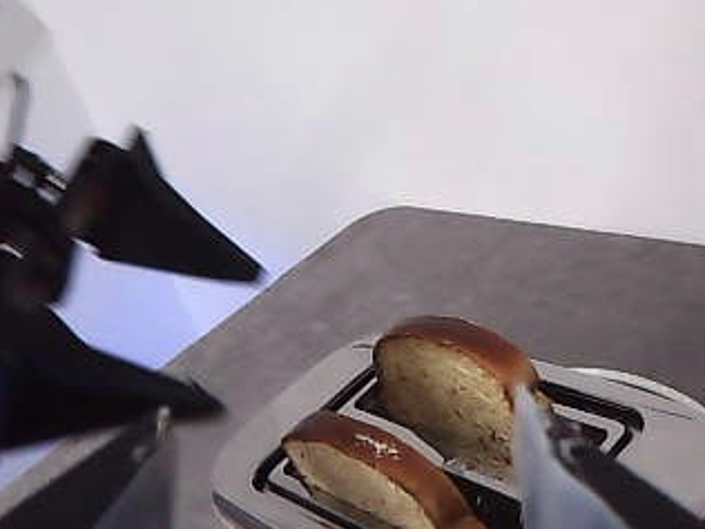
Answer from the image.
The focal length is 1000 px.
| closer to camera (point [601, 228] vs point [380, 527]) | point [380, 527] |
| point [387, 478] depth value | 0.405 m |
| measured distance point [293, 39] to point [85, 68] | 0.502 m |
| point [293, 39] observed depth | 1.123 m |
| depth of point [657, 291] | 0.850 m |
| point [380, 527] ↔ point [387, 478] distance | 0.041 m |
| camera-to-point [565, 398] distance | 0.475 m |
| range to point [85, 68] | 1.498 m |
